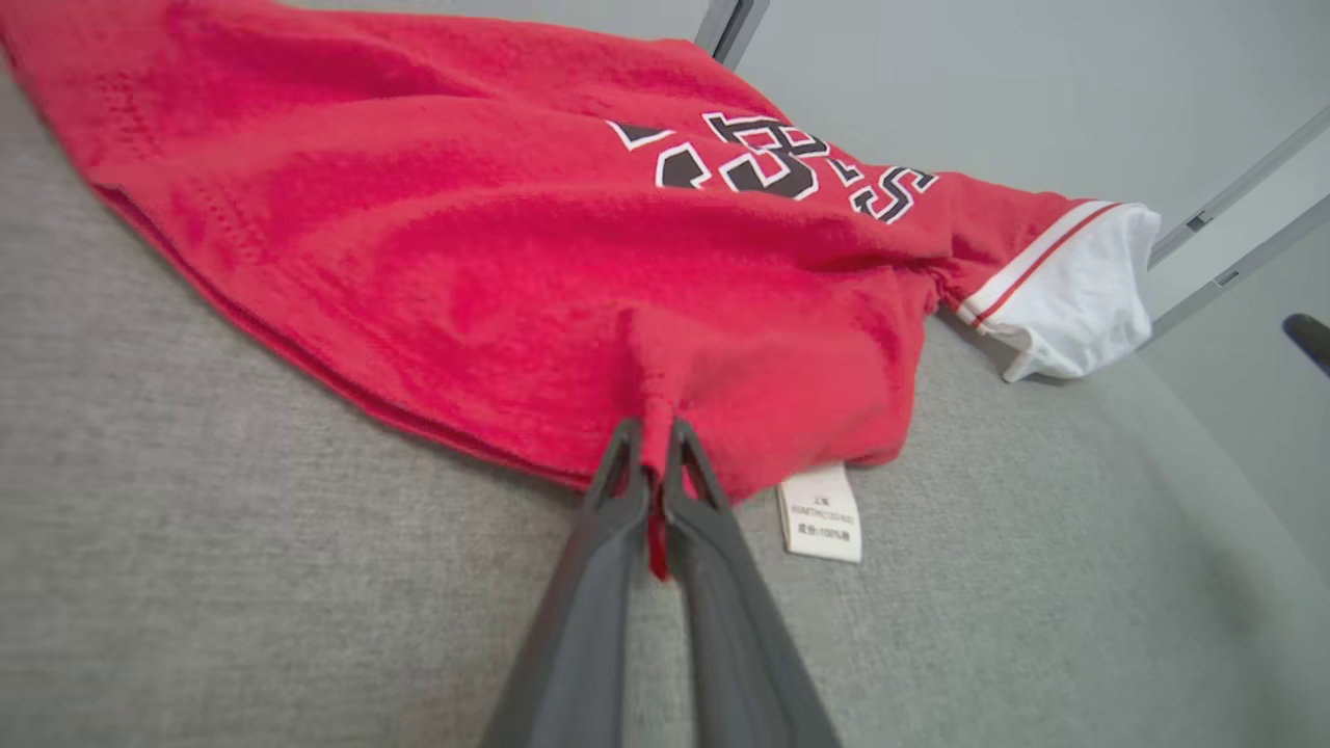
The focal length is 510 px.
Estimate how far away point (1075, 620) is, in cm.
18.1
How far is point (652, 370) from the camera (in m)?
0.123
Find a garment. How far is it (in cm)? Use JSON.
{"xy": [505, 214], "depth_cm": 14.3}
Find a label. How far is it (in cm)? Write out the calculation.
Position in the image: (819, 510)
Endpoints: (811, 468), (826, 557)
Apparent size = √((826 − 811)² + (557 − 468)²) = 90 px
Real size ≈ 2.6 cm
Depth = focal length × real size / apparent size = 510 × 2.6 / 90 = 14.7 cm
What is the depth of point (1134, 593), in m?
0.208
